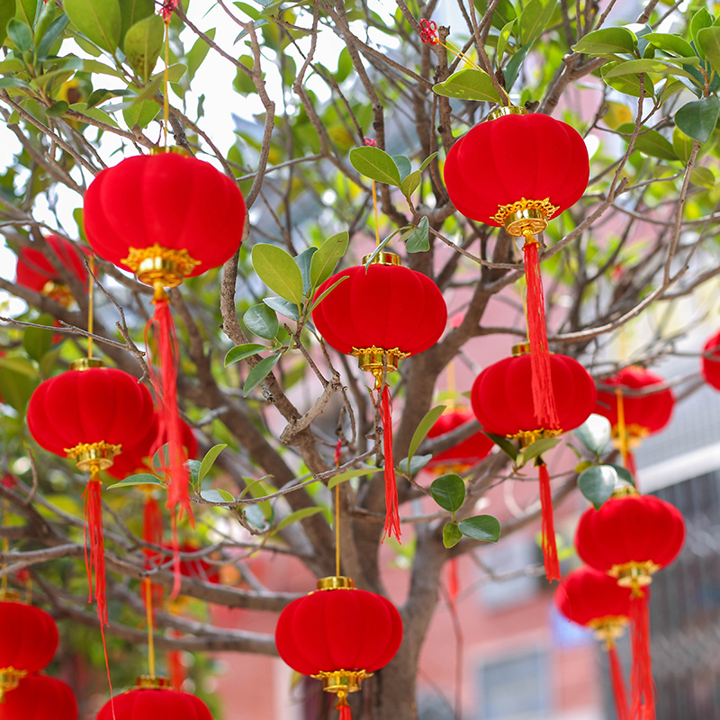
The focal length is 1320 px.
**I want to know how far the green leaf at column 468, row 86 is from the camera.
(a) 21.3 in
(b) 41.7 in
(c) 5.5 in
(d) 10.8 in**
b

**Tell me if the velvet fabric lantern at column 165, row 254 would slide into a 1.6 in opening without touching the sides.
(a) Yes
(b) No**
b

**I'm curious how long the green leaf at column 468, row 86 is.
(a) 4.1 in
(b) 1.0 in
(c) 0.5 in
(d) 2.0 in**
d

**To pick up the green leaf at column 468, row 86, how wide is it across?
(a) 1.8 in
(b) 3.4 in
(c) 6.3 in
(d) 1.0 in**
d

